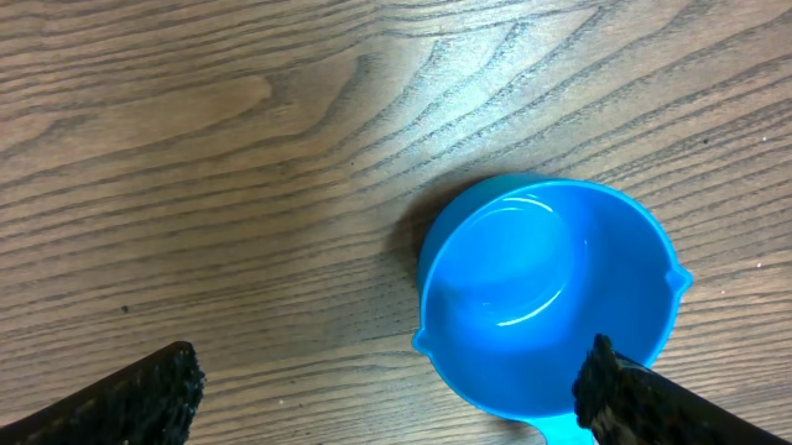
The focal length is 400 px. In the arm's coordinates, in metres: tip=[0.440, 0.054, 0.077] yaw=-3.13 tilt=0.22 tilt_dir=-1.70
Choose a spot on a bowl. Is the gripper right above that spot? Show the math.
Bowl: pixel (551, 271)
Where the gripper would land: (389, 254)
Gap right in the picture ~ 0.073 m
Gap up in the picture ~ -0.008 m
Picture right, in the arm's axes = (cos(yaw), sin(yaw)) = (cos(-3.13), sin(-3.13)) = (-1.000, -0.012)
Picture up, in the arm's axes = (-sin(yaw), cos(yaw)) = (0.012, -1.000)
Move = gap right * picture right + gap up * picture up = 0.073 * (-1.000, -0.012) + (-0.008) * (0.012, -1.000) = (-0.073, 0.007) m
Target = tip + move = (0.440, 0.054) + (-0.073, 0.007) = (0.367, 0.061) m
Distance to move = sqrt((-0.073)**2 + 0.007**2) = 0.073 m
Lined up (within 0.02 m)? 0.073 >= 0.02, so no
